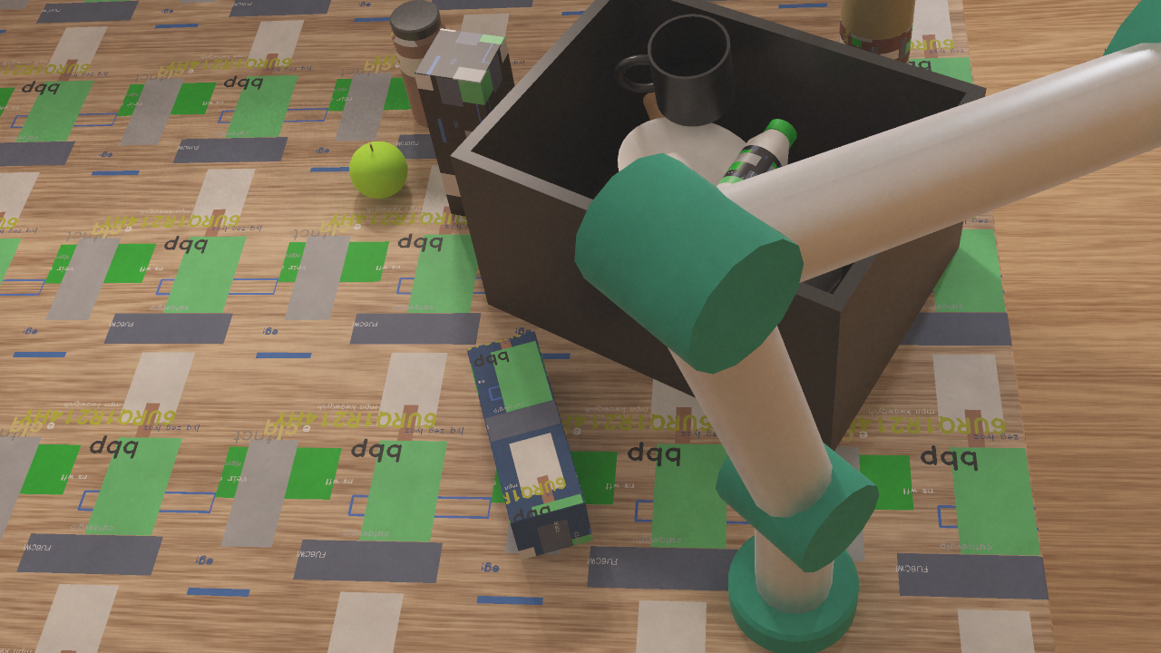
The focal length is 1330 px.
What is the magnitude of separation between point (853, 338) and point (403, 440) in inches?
17.95

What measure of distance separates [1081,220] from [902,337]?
117.1 centimetres

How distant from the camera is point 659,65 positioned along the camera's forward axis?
1.341 m

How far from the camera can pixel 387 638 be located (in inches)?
46.77

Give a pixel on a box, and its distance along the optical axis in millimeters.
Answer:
(529, 446), 1218 millimeters

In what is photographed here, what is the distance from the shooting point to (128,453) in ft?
4.419

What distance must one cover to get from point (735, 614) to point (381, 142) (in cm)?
68.4

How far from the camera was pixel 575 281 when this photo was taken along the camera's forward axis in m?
1.284

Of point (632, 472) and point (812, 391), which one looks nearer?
point (812, 391)

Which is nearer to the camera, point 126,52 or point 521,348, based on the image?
point 521,348

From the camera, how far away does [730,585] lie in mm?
1148

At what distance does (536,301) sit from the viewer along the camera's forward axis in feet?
4.445

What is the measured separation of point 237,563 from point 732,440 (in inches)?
23.18

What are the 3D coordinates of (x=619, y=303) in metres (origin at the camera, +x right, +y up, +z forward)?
(0.021, 0.013, 0.730)

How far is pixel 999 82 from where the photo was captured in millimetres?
2578

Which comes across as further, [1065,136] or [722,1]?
[722,1]

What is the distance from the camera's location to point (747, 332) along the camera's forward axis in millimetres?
720

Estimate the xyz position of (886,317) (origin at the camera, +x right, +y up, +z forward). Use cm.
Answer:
(28.4, 0.8, 123.4)
